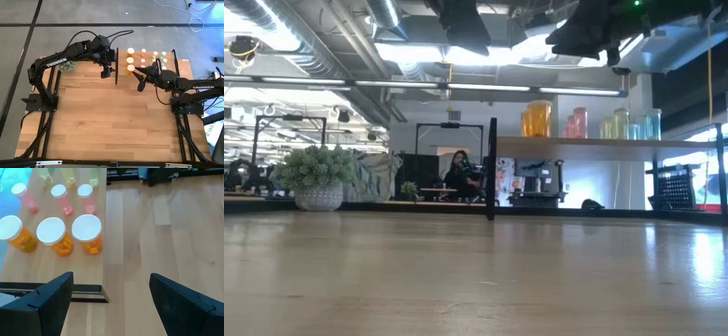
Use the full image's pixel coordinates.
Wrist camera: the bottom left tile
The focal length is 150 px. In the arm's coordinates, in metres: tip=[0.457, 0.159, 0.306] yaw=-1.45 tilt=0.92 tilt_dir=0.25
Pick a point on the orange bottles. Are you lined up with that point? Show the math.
Orange bottles: pixel (51, 235)
Going straight down, the gripper lands at: (124, 326)
Error right in the image ≈ -0.095 m
Error up in the image ≈ 0.106 m
Image right, in the arm's axes = (cos(yaw), sin(yaw)) = (cos(-1.45), sin(-1.45)) = (0.121, -0.993)
Image up, in the arm's axes = (-sin(yaw), cos(yaw)) = (0.993, 0.121)
Move = error right × image right + error up × image up = -0.095 × (0.121, -0.993) + 0.106 × (0.993, 0.121) = (0.094, 0.107) m
Goal = tip + move = (0.457, 0.159) + (0.094, 0.107) = (0.551, 0.266) m
Distance to move = √(0.094² + 0.107²) = 0.142 m
Lined up (within 0.02 m)? 0.142 ≥ 0.02, so no
